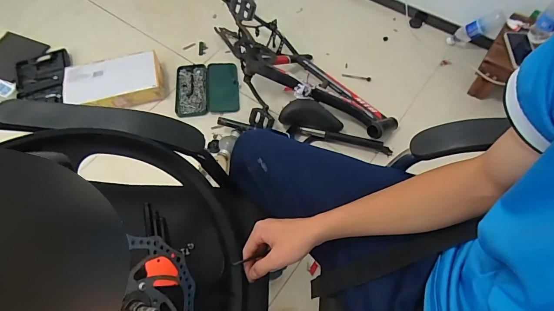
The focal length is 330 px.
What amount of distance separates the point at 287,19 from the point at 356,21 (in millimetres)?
319

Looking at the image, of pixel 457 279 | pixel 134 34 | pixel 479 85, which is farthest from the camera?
pixel 134 34

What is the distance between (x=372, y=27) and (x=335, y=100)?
1.772ft

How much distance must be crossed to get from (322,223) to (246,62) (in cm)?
81.1

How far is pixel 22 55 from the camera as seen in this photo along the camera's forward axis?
4.350ft

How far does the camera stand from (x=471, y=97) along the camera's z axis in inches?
51.21

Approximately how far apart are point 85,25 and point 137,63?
465mm

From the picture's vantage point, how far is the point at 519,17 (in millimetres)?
1268

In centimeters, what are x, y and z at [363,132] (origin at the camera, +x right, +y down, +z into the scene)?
(31.1, -8.4, 117.6)

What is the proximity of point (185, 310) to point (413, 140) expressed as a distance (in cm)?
38.6

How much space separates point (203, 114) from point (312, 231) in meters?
0.905

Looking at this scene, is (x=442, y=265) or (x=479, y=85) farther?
(x=479, y=85)

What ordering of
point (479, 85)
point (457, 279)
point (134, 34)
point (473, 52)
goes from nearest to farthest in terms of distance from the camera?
point (457, 279) < point (479, 85) < point (473, 52) < point (134, 34)

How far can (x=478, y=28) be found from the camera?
1323 mm

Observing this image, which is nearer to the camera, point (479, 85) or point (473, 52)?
point (479, 85)

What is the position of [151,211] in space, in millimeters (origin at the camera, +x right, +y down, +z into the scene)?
(-225, 101, 588)

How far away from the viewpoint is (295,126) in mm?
1181

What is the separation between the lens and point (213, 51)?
4.645 ft

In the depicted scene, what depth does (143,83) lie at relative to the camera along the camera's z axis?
4.305ft

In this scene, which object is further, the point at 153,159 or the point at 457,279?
the point at 153,159

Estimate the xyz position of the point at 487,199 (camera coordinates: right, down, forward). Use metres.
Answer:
(0.255, 0.053, 0.395)

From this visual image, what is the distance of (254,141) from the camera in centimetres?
55.4

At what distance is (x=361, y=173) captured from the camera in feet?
1.798
